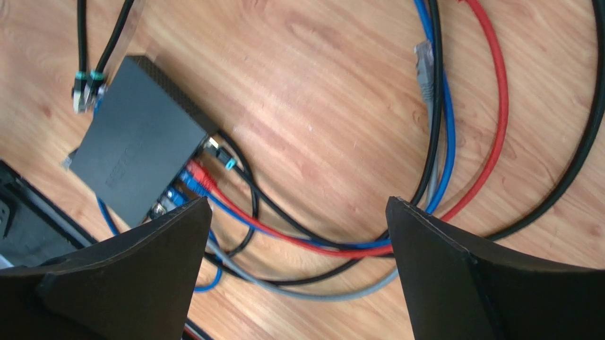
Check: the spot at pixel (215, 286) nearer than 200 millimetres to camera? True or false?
false
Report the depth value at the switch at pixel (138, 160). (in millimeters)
The depth is 300 millimetres.
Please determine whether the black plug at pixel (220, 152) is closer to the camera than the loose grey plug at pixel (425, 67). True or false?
false
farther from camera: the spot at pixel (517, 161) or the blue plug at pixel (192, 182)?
The more distant is the blue plug at pixel (192, 182).
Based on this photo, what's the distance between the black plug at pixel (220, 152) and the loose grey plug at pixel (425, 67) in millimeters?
They're about 182 millimetres apart.
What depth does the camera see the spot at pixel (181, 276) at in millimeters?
The camera is 114 millimetres from the spot at pixel (181, 276).
